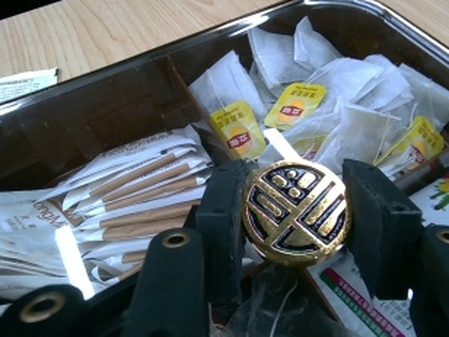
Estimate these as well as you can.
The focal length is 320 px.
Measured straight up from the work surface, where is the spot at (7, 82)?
0.0 centimeters
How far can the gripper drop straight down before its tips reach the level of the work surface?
7.6 centimeters
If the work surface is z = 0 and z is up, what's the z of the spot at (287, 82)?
4.3 centimeters
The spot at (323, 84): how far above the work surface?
5.2 centimeters
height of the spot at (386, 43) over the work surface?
5.1 centimeters
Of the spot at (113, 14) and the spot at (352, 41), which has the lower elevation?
The spot at (113, 14)
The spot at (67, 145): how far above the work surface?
3.1 centimeters
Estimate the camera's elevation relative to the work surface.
17.5 centimeters
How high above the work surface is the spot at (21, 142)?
4.5 centimeters
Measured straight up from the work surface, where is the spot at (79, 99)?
5.5 centimeters
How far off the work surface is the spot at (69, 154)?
2.3 centimeters
